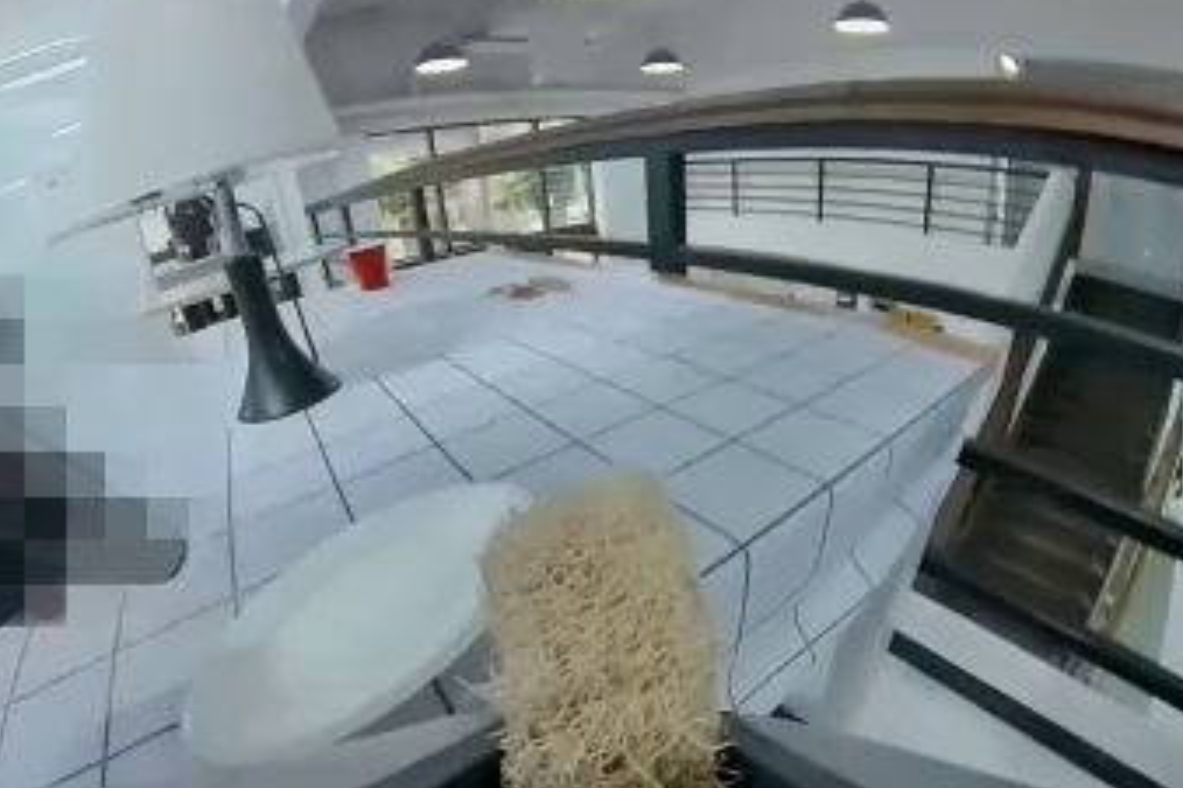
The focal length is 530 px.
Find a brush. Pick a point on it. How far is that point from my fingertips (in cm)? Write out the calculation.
Where the fingertips would meet: pixel (603, 710), depth ≈ 10.7 cm
Brush: pixel (603, 639), depth ≈ 9.5 cm
Ahead = object depth - fingertip depth = 9.5 - 10.7 = -1.2 cm
Right of the fingertips ≈ 0.1 cm
Down from the fingertips ≈ -2.0 cm
Distance = sqrt(ahead^2 + right^2 + down^2) = sqrt((-1.2)^2 + 0.1^2 + (-2.0)^2) = 2.3 cm
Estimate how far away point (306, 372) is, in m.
0.415
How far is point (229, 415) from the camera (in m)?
0.412
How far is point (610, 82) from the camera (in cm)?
560.9
